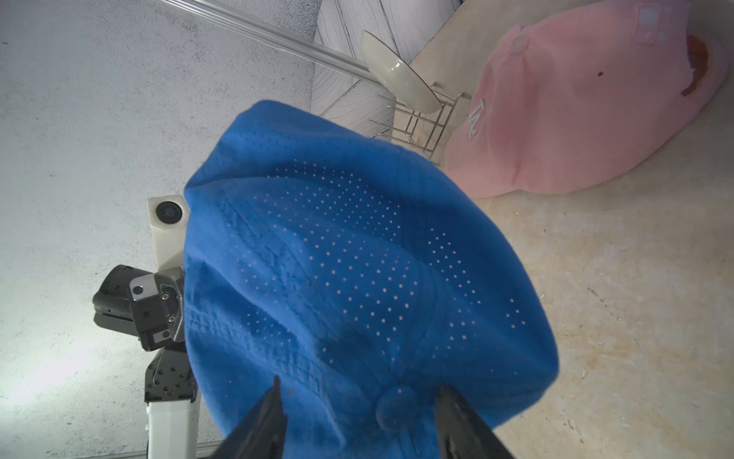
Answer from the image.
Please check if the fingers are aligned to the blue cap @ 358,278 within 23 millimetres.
No
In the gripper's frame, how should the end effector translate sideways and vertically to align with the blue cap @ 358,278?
Left: 2 millimetres / up: 34 millimetres
